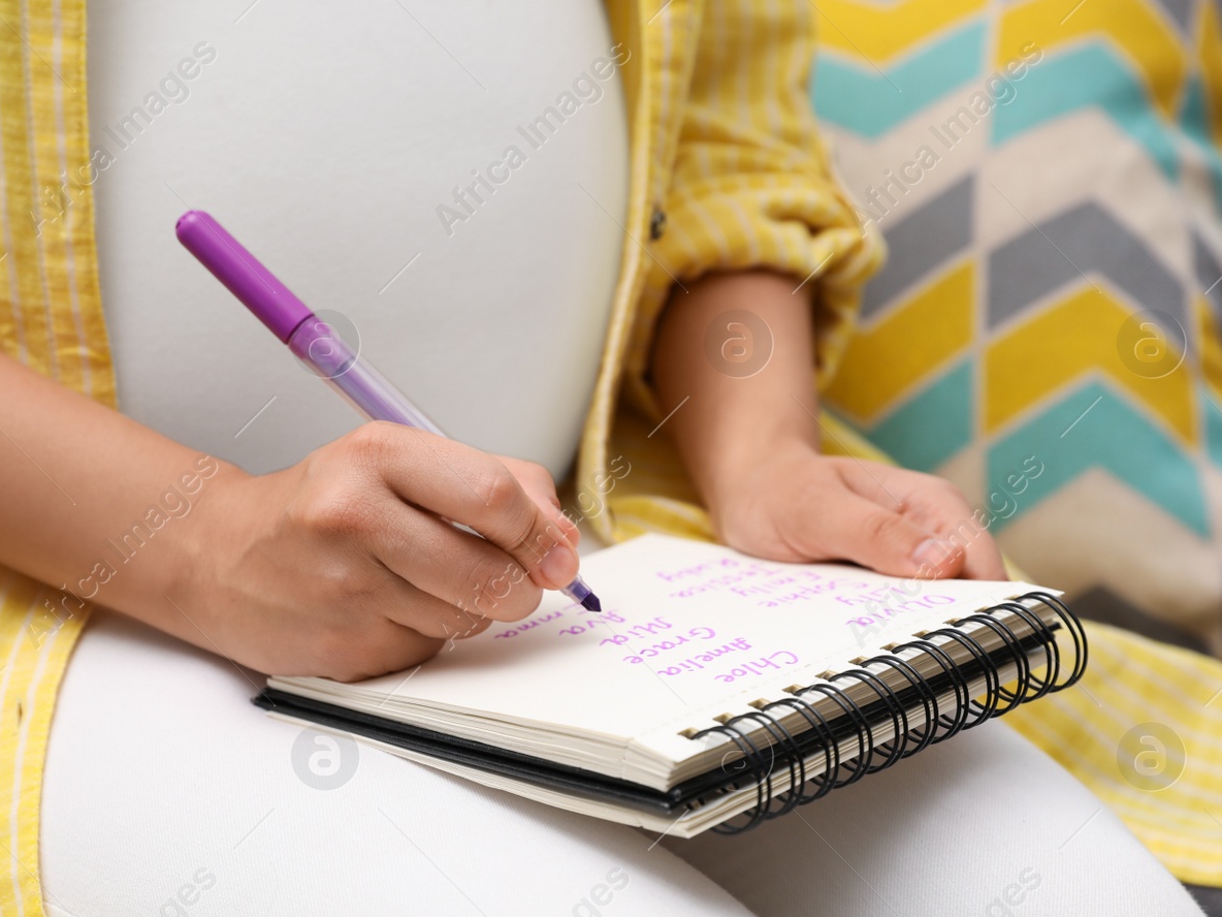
How far are the black spiral binding located at <888, 709> and the spiral notebook located at <711, 688> from each other? I need it in cm. Leave out the unit.
=> 4.7
I'd like the distance from the camera to the spiral notebook located at <711, 688>. I need it in cm. Leave out the unit.
=> 41.2
Depth of the purple marker cap located at <243, 275> from the viewer? I need it in cm. Leave out the unit.
=> 43.7
Please tell me the depth of the black spiral binding located at <888, 709> as seen from the camera. I need it in cm. Leave out the unit.
=> 42.3
Give the depth of the spot at <479, 322> relative to the camera. I need it in cm. Leave out the unit.
=> 51.5
Check which of the spot at <507, 193> and the spot at <381, 469> is farther from the camera.
=> spot at <507, 193>
camera to the spot at <8, 192> distance pls
I need it in cm. Leave out the unit.
=> 46.1
